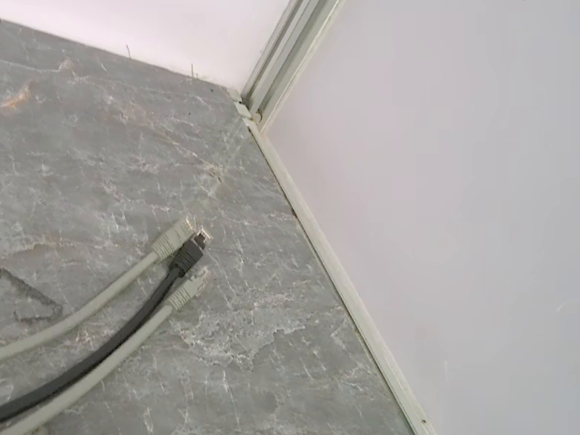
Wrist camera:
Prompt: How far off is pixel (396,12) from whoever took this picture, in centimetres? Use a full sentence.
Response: The range from the camera to pixel (396,12) is 48.0 cm.

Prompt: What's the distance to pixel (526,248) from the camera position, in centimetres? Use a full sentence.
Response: The distance between the lens and pixel (526,248) is 37.0 cm.

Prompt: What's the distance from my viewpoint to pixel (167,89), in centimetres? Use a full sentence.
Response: Pixel (167,89) has a depth from the camera of 46.6 cm.

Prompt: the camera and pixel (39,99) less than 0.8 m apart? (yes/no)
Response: yes

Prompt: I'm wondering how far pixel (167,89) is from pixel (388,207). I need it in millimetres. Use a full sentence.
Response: The straight-line distance between pixel (388,207) and pixel (167,89) is 219 mm.

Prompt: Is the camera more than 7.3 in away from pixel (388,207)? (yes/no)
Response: yes

